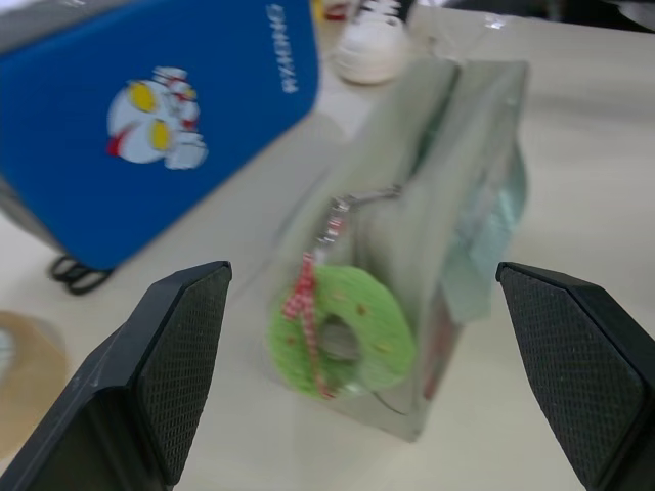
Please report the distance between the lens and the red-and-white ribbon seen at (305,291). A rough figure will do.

16 cm

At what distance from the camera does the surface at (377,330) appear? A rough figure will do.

16 cm

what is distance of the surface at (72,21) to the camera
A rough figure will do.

27 cm

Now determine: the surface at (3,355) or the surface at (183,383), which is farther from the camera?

the surface at (3,355)

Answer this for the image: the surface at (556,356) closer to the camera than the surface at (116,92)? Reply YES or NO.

YES

